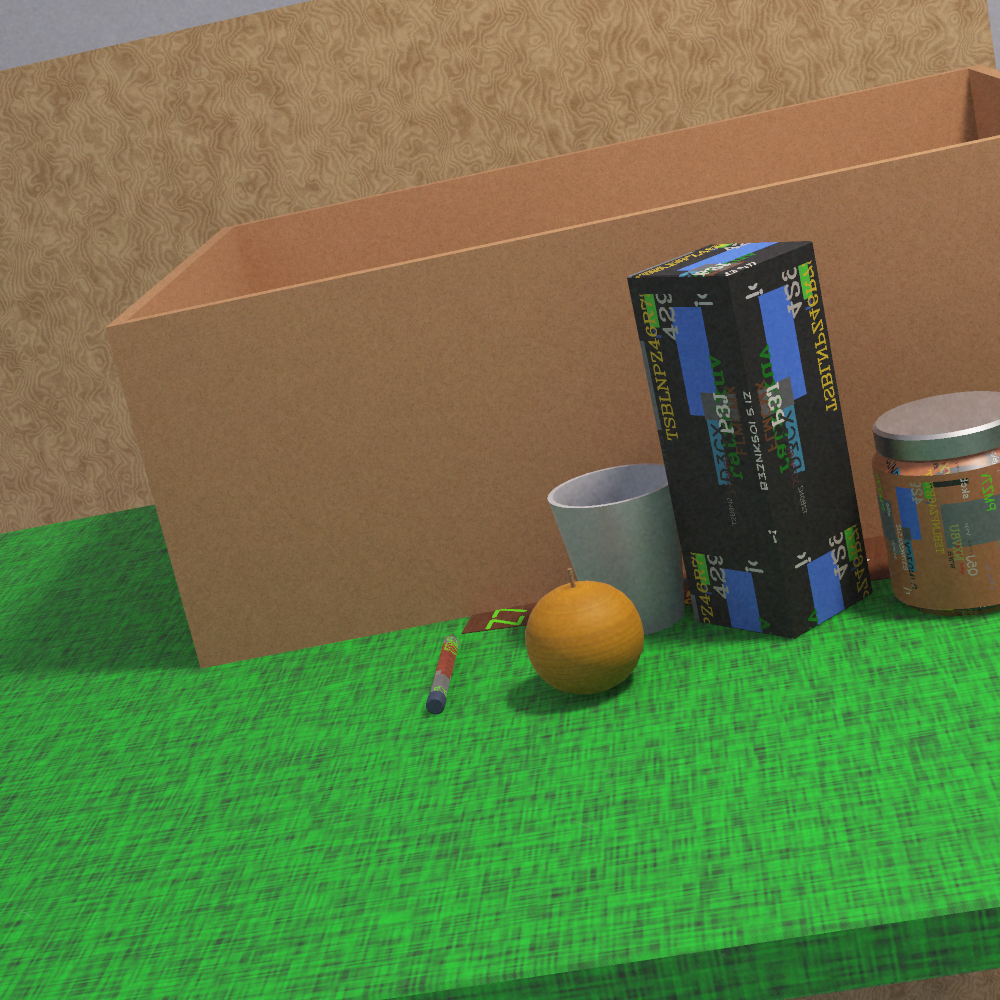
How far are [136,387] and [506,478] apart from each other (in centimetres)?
22.7

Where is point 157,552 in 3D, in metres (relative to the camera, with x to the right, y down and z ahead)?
(-0.264, 0.041, 1.454)

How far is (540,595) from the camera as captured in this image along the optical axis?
115.0 centimetres

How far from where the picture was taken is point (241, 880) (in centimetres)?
87.3

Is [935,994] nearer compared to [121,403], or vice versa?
[121,403]

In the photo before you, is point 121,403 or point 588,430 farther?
point 121,403

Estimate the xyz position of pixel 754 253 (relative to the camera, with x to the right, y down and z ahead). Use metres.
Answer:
(0.134, -0.129, 0.989)

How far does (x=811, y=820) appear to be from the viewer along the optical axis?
2.653ft

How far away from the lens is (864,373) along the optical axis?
43.47 inches

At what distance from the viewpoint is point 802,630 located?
3.308ft

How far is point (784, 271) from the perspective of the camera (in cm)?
97.7

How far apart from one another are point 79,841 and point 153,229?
36.07 inches

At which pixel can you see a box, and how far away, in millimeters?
[752, 435], 976 millimeters

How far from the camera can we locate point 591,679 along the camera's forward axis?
38.26 inches

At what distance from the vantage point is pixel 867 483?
1.123m

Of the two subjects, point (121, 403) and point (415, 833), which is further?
point (121, 403)

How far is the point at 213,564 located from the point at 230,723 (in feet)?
0.400

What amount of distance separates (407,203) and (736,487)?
22.10 inches
